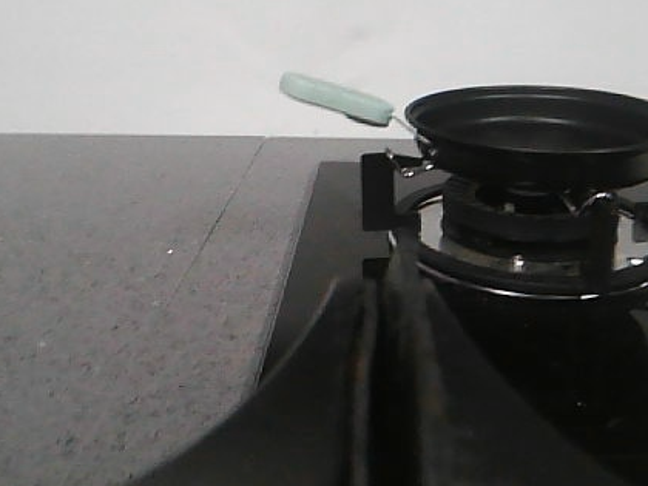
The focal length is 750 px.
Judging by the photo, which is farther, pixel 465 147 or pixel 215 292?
pixel 215 292

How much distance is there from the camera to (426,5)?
690 millimetres

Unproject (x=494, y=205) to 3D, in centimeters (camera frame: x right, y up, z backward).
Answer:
(10.7, 2.3, -46.7)

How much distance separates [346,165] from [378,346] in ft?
1.80

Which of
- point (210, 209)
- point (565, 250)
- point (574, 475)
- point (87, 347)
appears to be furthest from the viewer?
point (210, 209)

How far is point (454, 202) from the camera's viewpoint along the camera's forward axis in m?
0.46

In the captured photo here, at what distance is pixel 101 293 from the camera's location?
0.44 m

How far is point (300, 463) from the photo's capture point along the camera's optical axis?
7.1 centimetres

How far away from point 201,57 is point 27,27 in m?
0.16

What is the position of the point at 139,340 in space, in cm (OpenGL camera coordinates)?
(-9.0, -4.7, -39.2)

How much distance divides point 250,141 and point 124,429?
453mm

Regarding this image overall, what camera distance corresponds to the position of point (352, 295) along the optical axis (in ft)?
0.38

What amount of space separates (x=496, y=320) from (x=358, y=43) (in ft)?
1.31

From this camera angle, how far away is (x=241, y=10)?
2.314 ft

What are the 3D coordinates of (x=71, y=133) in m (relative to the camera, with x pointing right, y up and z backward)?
(-0.249, 0.110, -0.770)

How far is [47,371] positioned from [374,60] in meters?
0.45

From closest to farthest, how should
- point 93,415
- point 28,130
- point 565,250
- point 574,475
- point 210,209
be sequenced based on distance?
point 574,475 < point 93,415 < point 565,250 < point 210,209 < point 28,130

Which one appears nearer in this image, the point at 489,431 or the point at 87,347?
the point at 489,431

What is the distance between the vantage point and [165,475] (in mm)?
69

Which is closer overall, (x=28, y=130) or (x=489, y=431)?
(x=489, y=431)

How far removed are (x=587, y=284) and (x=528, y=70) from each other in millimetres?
366

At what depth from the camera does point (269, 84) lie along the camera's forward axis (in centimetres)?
73.4

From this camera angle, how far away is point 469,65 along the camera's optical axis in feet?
2.33
